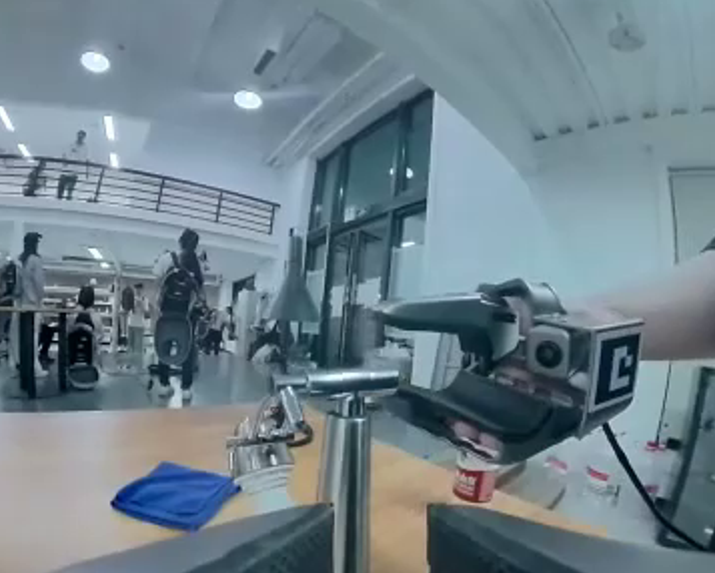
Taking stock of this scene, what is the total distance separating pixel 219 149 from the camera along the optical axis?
5611 mm

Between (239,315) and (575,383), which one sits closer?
(575,383)

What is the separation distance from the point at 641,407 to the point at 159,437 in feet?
9.07

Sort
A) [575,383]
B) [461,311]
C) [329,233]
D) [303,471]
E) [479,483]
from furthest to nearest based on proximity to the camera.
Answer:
[329,233]
[303,471]
[479,483]
[461,311]
[575,383]

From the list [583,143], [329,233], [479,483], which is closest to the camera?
[479,483]

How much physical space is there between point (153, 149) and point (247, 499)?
6356 millimetres

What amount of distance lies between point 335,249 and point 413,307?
5026 millimetres

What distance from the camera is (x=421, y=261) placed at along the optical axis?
372.8 cm

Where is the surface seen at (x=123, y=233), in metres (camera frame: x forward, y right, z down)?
(4.596, -3.909, -1.060)

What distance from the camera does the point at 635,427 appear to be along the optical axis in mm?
1530

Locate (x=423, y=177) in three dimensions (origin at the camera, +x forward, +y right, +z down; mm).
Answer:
(3946, 835, -1449)

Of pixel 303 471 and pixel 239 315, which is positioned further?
pixel 239 315

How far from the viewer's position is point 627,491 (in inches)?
51.98

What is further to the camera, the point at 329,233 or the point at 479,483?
the point at 329,233

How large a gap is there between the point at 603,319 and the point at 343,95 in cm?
530.0

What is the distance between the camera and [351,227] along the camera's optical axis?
4.87m

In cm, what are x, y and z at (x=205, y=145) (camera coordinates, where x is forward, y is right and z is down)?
(544.6, -282.6, -273.1)

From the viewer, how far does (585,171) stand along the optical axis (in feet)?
7.10

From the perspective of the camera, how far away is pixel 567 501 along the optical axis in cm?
151.8

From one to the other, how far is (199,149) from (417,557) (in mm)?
6623

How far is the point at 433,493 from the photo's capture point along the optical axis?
0.42 metres

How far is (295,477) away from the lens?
0.46m

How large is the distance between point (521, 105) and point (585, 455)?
2.73 meters
